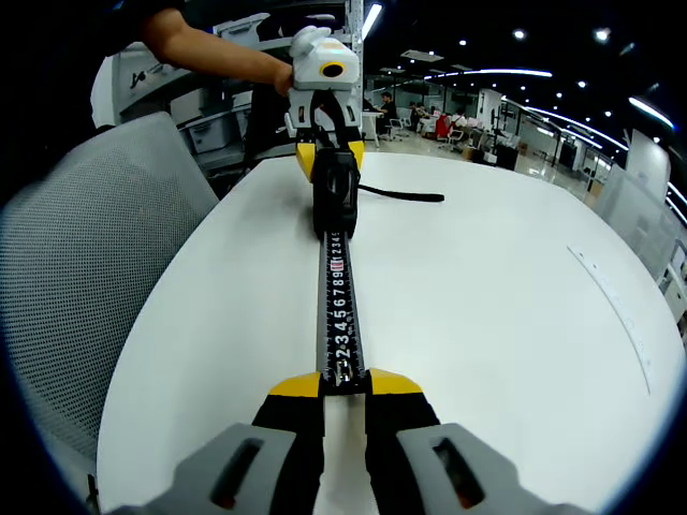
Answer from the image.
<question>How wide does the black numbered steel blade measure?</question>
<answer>Maybe 2.6 centimetres.</answer>
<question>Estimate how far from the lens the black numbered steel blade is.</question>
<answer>It's 12.2 centimetres away.</answer>
